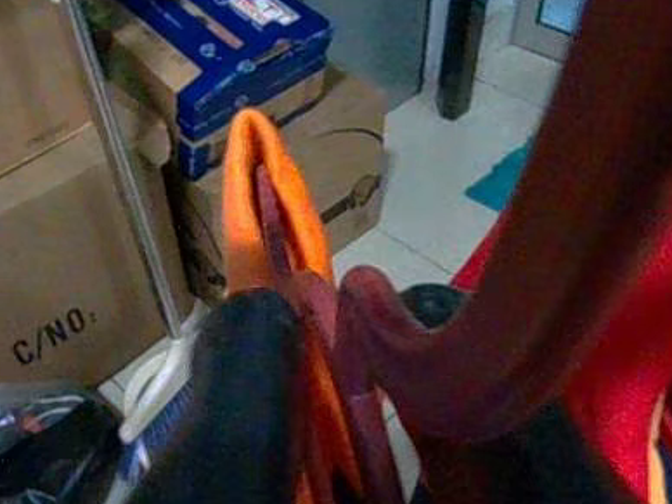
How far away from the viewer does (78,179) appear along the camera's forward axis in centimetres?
82.3

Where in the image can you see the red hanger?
(617, 137)

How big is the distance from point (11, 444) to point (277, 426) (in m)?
0.92

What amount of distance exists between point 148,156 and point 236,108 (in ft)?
0.44

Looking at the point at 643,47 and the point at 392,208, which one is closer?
the point at 643,47

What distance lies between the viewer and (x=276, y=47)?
2.962 feet

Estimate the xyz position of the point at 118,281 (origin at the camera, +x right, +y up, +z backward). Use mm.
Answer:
(-297, -40, -949)

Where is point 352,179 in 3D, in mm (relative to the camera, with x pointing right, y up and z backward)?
(26, 117, -1143)

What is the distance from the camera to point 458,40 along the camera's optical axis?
1371 millimetres

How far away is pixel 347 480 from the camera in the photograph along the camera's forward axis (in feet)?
0.30

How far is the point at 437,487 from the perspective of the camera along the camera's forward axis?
0.07 m

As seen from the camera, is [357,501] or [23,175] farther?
[23,175]

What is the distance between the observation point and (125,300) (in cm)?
97.6

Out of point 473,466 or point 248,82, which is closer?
point 473,466

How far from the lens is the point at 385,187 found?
132.4 centimetres

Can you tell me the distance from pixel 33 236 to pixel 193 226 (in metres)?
0.24

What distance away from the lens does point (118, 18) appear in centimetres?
88.9
